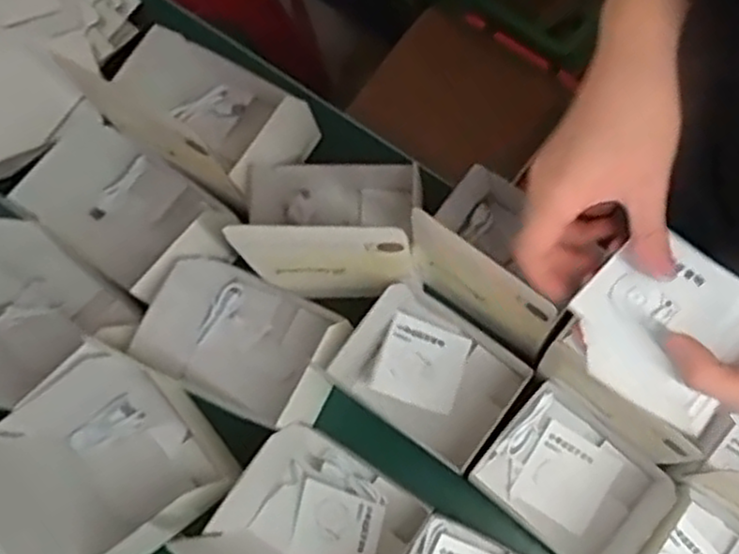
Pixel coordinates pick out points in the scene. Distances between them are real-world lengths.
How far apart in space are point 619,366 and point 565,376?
0.203 meters

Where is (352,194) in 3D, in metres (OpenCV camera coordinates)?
(-0.012, -0.084, 0.787)

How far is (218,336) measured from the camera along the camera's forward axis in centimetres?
76.2

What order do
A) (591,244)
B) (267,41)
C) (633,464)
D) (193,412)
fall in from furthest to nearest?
(267,41) > (193,412) > (633,464) > (591,244)

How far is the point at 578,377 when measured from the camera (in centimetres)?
61.2

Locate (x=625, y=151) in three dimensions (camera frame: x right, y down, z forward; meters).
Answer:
(0.150, -0.073, 0.409)

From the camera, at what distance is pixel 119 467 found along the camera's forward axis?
751 mm

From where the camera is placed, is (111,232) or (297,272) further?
(111,232)

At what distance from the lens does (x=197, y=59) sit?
0.780 metres

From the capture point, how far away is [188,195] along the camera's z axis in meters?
0.812

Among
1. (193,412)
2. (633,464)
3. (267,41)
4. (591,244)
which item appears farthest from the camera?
(267,41)

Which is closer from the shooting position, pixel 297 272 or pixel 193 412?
pixel 297 272

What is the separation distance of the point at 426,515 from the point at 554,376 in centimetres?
17.5

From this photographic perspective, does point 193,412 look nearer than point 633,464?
No

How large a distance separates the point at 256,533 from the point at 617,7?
562 millimetres

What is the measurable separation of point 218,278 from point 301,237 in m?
0.218

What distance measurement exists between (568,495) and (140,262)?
0.494 m

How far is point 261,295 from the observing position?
2.538 ft

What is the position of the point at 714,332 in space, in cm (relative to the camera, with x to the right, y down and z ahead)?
(20.9, 3.4, 41.4)

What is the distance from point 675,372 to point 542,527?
0.320 meters

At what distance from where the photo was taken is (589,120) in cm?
41.6

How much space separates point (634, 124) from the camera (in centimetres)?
40.7

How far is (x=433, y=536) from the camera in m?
0.659
